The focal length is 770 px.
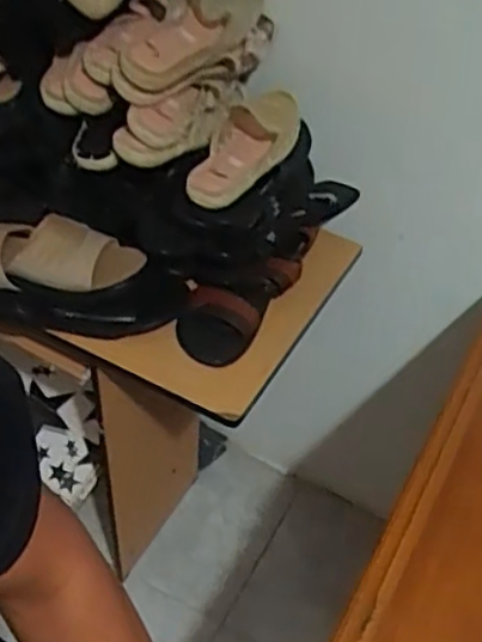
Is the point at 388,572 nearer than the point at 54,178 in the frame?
Yes

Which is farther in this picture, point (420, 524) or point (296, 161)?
point (296, 161)

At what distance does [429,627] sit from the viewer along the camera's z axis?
77.2 cm

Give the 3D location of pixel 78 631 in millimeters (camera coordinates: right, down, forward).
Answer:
(-94, 179, 423)

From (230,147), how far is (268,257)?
0.497 ft

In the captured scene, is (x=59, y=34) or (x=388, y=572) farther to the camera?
(x=59, y=34)

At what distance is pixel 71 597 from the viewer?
42.0 cm

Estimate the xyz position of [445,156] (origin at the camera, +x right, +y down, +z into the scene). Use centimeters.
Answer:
(26.9, -21.4, 105.5)

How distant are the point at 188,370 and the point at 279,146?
298 mm

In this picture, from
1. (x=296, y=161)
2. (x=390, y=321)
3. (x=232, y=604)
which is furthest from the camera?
(x=232, y=604)

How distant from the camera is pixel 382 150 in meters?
1.088

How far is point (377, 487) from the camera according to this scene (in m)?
1.678

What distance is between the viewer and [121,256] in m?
0.977

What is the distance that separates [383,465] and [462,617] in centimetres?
88.1

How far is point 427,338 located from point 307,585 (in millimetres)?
542

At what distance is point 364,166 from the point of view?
1.129 m

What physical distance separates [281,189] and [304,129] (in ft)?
0.321

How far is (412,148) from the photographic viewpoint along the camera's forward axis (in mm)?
1067

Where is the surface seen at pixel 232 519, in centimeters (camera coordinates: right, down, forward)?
(-1.8, 43.4, 164.3)

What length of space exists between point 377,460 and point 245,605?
1.408 feet

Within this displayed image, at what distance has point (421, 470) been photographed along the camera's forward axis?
88.2cm

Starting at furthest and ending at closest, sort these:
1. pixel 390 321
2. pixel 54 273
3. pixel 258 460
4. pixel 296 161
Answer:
pixel 258 460 → pixel 390 321 → pixel 296 161 → pixel 54 273

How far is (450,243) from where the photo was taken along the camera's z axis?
3.862 ft
